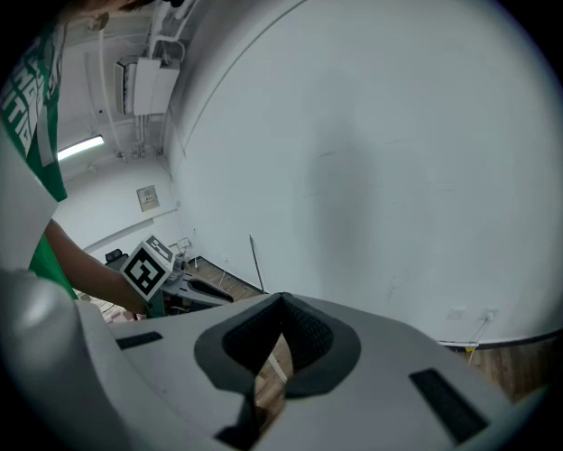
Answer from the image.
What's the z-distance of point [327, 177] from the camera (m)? Roughly 0.582 m.
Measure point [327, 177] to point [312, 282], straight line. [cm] ~68.4 cm
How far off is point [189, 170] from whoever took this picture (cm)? 166.1 cm, roughly.
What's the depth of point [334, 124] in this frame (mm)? 470 mm from the camera.
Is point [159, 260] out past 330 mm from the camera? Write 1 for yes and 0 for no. 0
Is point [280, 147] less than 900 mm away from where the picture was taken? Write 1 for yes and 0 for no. 1
